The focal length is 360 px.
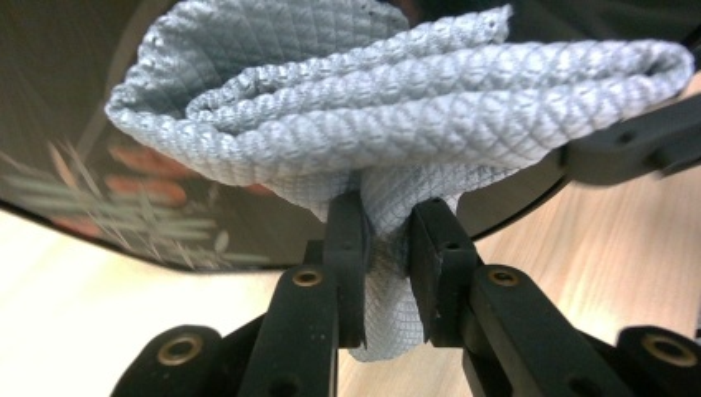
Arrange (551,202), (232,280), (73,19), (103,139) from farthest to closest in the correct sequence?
(551,202)
(232,280)
(103,139)
(73,19)

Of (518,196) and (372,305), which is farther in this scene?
(518,196)

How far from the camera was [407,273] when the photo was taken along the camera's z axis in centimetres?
9.9

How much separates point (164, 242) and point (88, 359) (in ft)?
0.23

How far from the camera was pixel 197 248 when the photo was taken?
144mm

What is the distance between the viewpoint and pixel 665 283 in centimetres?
19.2

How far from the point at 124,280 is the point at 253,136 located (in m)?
0.14

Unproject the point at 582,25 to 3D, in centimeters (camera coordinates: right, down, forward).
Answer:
(4.2, -3.1, 6.4)

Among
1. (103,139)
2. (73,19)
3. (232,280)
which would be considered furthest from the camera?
(232,280)

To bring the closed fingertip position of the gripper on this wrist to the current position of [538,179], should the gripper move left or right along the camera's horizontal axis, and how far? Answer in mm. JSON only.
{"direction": "right", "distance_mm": 54}

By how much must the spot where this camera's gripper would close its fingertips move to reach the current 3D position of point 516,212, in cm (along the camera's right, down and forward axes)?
(5.2, -0.2, 1.9)

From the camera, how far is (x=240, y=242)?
0.14 meters

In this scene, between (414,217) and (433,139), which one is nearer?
(433,139)

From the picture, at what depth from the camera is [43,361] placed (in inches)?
5.95

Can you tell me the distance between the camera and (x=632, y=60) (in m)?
0.07

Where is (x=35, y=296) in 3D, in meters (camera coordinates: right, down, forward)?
(-0.141, 0.044, 0.160)

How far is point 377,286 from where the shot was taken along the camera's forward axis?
0.10 m

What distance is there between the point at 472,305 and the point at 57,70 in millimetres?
94

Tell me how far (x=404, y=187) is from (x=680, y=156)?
78 mm

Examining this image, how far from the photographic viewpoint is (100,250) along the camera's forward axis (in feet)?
0.56

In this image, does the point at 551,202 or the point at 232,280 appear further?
the point at 551,202

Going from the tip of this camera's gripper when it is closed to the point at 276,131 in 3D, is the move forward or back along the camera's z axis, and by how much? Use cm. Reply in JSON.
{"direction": "back", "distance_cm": 4.4}

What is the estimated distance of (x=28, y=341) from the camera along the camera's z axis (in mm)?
153

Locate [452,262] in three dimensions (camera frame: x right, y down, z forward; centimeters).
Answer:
(2.0, 1.3, 7.2)

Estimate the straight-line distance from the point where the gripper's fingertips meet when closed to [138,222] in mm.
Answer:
83

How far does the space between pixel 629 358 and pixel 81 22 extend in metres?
0.11

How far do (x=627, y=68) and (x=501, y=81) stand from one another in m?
0.02
